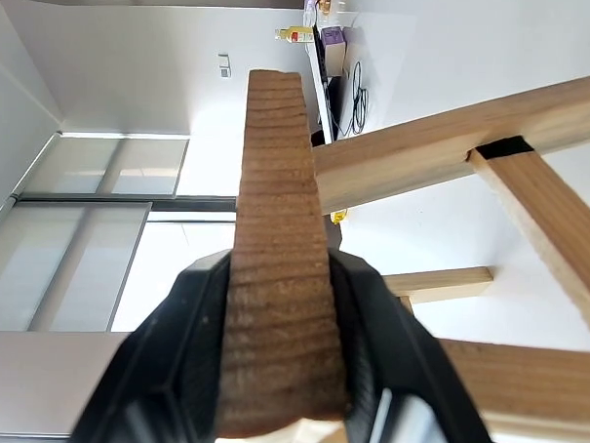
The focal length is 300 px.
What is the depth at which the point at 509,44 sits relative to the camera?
0.902 ft

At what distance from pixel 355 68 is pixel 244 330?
819 mm

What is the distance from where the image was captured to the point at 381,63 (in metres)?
0.590

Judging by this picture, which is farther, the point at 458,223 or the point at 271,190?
the point at 458,223

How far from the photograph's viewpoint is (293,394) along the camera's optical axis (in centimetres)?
6.7

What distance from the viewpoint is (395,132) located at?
13.6cm

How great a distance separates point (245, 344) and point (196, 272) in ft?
0.072

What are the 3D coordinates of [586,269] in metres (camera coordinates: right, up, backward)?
(0.101, -0.017, -0.104)

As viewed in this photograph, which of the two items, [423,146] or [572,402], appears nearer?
[572,402]

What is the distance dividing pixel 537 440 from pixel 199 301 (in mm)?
106

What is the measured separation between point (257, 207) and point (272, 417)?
0.194ft

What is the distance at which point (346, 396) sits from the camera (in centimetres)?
6.7

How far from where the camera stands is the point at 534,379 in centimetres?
9.0

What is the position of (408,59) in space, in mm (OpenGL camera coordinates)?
(175, 251, -479)

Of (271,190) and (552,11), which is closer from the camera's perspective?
(271,190)

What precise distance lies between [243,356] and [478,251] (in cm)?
30.4

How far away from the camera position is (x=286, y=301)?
78 mm

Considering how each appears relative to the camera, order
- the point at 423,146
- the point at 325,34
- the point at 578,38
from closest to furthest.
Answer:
1. the point at 423,146
2. the point at 578,38
3. the point at 325,34

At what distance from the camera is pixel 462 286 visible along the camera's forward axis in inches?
10.75

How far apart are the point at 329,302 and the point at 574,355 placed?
3.33 inches

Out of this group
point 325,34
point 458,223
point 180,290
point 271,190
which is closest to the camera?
point 180,290

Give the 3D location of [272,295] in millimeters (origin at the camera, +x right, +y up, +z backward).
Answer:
(-6, -20, -78)

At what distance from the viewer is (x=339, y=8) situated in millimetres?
963
